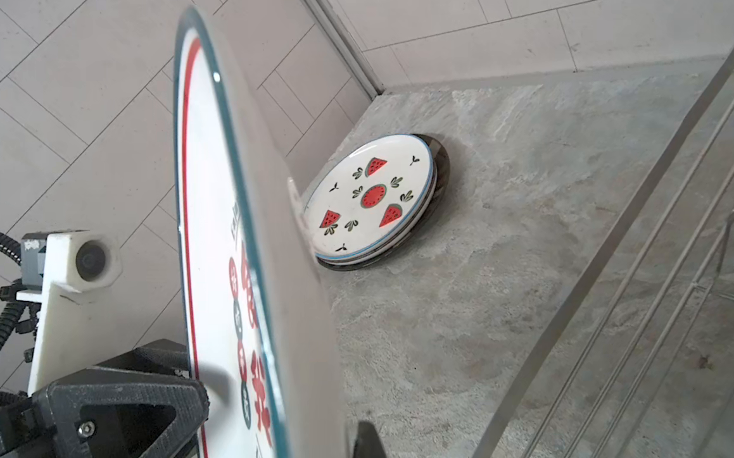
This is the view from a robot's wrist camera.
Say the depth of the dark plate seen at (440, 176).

about 534 millimetres

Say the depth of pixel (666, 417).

about 303 millimetres

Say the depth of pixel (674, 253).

about 359 millimetres

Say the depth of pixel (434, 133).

about 641 millimetres

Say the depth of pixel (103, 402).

about 193 millimetres

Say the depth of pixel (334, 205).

about 614 millimetres

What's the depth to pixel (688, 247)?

about 356 millimetres

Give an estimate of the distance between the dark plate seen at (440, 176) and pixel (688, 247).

about 249 millimetres

